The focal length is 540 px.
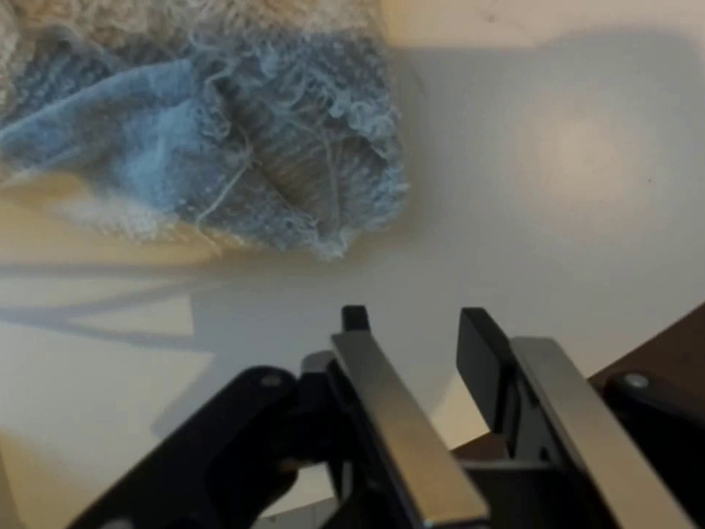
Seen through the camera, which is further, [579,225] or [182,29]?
[579,225]

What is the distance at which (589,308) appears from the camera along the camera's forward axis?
23.5 cm

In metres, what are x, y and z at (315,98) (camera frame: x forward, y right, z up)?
(0.162, -0.011, 0.050)

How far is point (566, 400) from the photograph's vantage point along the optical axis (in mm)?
109

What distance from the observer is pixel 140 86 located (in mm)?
157

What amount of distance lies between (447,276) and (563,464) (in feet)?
0.41

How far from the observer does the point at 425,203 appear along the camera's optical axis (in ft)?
0.65

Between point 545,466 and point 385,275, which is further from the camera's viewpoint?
point 385,275

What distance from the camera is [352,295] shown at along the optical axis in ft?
0.73

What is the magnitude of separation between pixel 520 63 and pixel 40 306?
0.20m

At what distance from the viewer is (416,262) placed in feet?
0.70

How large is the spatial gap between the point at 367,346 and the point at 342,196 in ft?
0.22

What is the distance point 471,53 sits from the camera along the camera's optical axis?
0.17 m

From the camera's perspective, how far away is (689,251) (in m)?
0.22

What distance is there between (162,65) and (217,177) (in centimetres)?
3.7

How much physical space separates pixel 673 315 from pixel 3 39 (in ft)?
0.88

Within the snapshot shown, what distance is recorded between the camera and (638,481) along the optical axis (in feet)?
0.27

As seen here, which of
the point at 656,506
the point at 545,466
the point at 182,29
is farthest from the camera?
the point at 182,29

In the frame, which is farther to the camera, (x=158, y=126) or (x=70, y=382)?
(x=70, y=382)

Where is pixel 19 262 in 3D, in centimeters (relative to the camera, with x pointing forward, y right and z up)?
(20.1, -12.9, 0.1)

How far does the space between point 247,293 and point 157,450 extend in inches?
5.05

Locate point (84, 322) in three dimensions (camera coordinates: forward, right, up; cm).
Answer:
(22.2, -11.4, -2.4)

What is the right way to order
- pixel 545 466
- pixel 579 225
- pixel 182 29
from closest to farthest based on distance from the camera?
pixel 545 466
pixel 182 29
pixel 579 225
